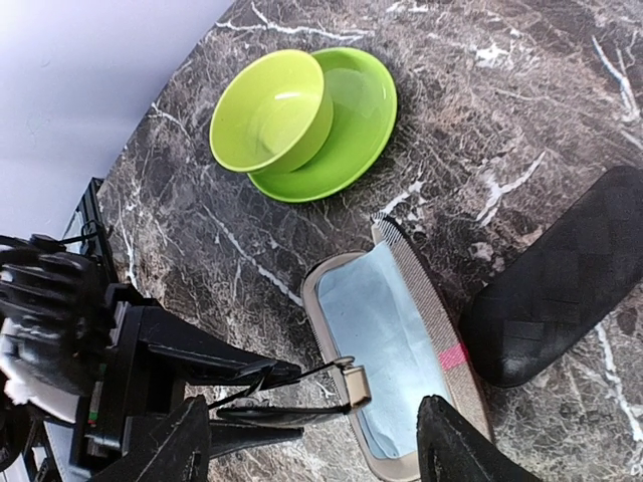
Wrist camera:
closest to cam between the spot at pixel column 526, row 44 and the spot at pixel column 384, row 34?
The spot at pixel column 526, row 44.

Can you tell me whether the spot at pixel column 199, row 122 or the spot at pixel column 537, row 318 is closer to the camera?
The spot at pixel column 537, row 318.

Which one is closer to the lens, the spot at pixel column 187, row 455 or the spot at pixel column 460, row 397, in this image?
The spot at pixel column 187, row 455.

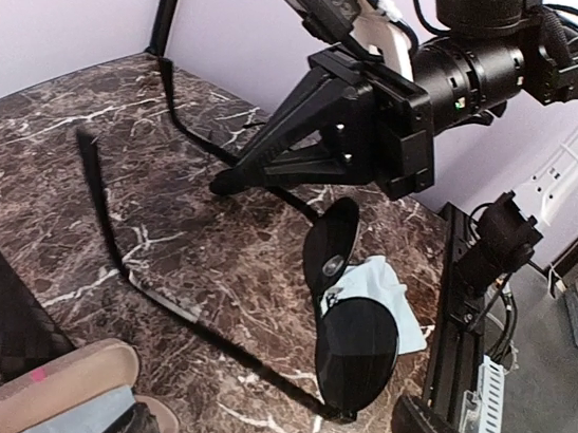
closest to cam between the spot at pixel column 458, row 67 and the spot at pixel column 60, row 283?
The spot at pixel column 458, row 67.

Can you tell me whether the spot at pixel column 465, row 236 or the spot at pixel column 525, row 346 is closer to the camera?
The spot at pixel column 525, row 346.

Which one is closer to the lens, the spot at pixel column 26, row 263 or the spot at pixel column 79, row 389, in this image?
The spot at pixel column 79, row 389.

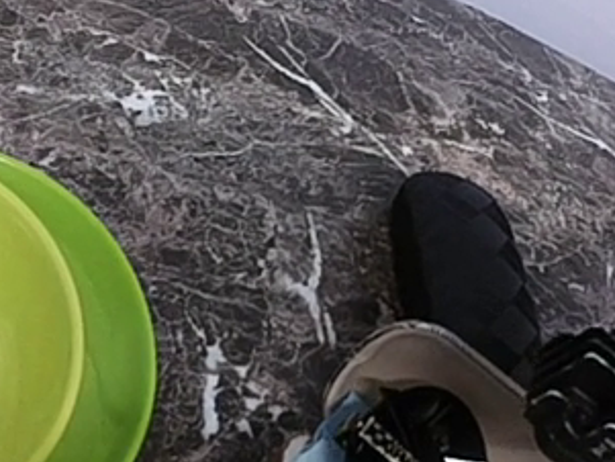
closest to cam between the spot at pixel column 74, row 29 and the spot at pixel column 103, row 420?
The spot at pixel column 103, row 420.

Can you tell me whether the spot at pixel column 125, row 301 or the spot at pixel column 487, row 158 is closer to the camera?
The spot at pixel column 125, row 301.

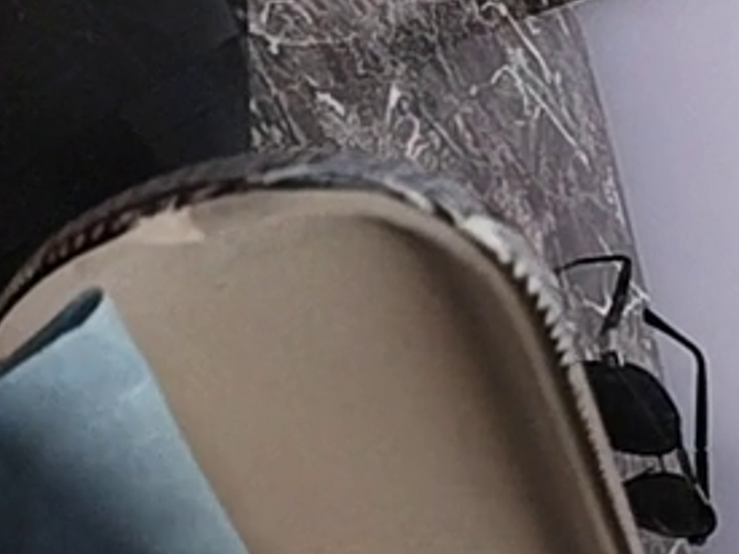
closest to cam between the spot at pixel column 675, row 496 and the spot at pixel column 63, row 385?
The spot at pixel column 63, row 385.

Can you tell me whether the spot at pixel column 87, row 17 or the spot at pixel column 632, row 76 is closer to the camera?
The spot at pixel column 87, row 17.

